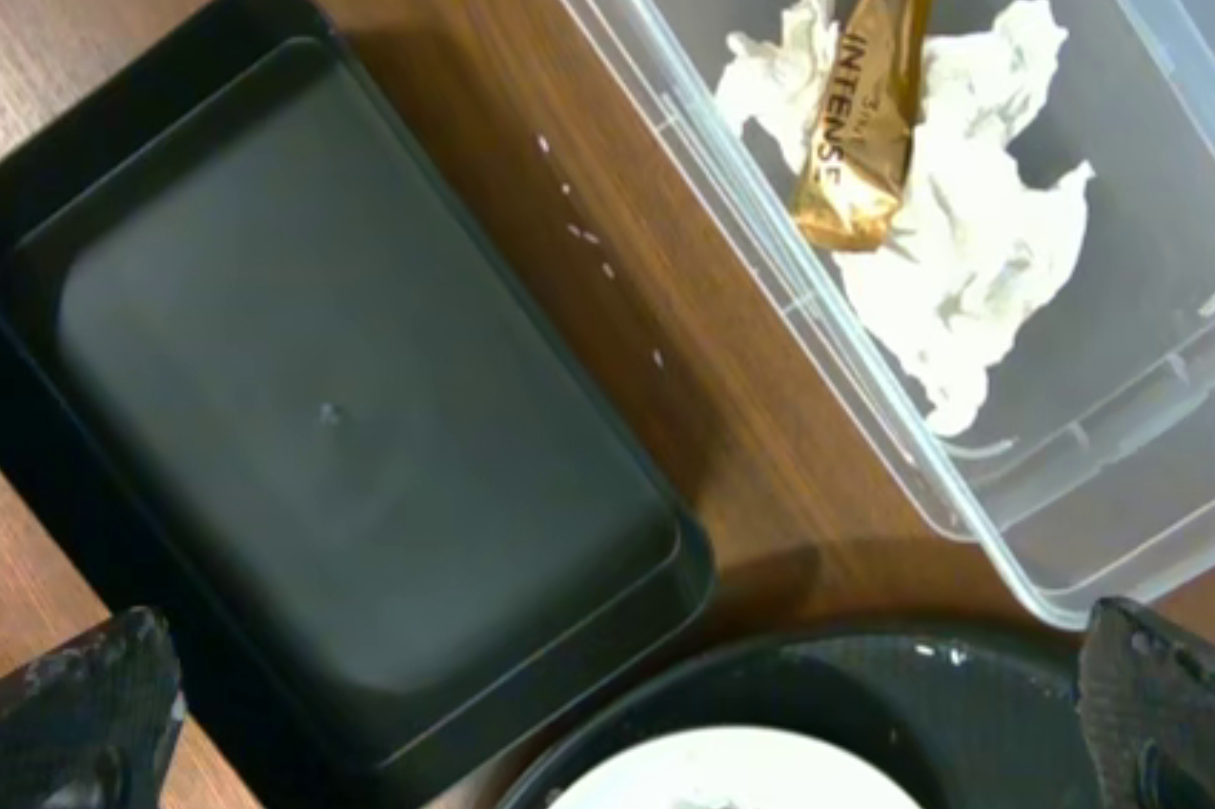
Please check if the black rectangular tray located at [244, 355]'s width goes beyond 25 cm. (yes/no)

no

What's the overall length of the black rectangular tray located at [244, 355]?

approx. 28.1 cm

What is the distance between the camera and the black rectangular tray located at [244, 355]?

approx. 35.8 cm

